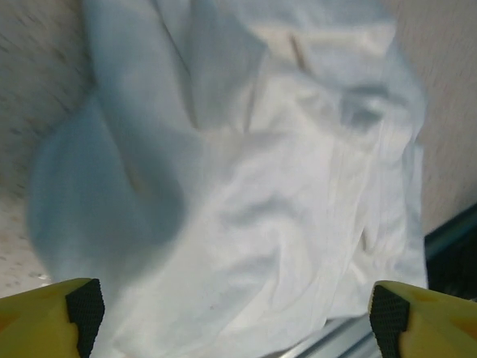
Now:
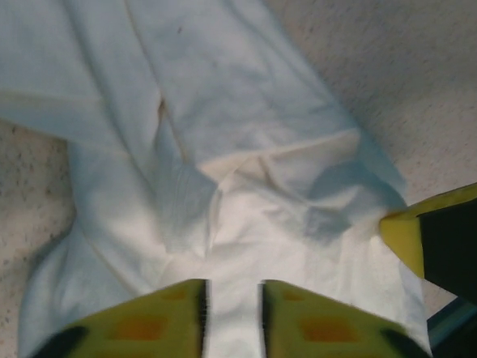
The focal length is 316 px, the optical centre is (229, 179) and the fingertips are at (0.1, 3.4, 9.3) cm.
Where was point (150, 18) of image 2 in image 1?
out of view
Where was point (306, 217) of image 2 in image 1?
[340, 104]
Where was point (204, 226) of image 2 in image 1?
[249, 93]
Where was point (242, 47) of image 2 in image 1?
out of view
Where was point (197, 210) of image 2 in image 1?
[244, 71]
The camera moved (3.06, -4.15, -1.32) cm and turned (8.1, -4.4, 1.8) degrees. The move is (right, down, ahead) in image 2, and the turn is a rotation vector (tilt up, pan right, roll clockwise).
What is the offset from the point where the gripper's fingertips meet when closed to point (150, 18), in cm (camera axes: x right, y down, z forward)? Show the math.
Same point in image 1: out of view, so can't triangulate
Depth by eye ≈ 18.1 cm
Right of the camera = (x − centre x) × depth / focal length = (150 − 229) × 18.1 / 316 = -4.5 cm
Down from the camera = (y − centre y) × depth / focal length = (18 − 179) × 18.1 / 316 = -9.2 cm
From the fingertips = (right, down, depth) − fingertips = (-4.5, -9.2, 18.1) − (0.1, 3.4, 9.3) = (-4.6, -12.6, 8.8) cm
Between the fingers? no
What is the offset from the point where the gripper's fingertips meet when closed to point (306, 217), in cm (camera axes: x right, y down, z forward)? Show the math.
Same point in image 1: (340, 104)
Lens distortion: small
Without the rotation = (340, 104) rotated by (-8.1, 4.4, -1.8) degrees = (363, 145)
Parallax in y = 145 − 217 = -72 px
Pixels from centre = 145 − 179 = -34 px
Depth = (focal length × move down − pixels from centre × move ahead) / parallax = (316 × (-4.15) − (-34) × (-1.32)) / (-72) = (-1311.4 − 44.88) / (-72) = -1356.28 / (-72) = 18.8 cm
Right of the camera = (x − centre x) × depth / focal length = (306 − 229) × 18.8 / 316 = 4.6 cm
Down from the camera = (y − centre y) × depth / focal length = (217 − 179) × 18.8 / 316 = 2.3 cm
From the fingertips = (right, down, depth) − fingertips = (4.6, 2.3, 18.8) − (0.1, 3.4, 9.3) = (4.5, -1.1, 9.5) cm
Between the fingers? no
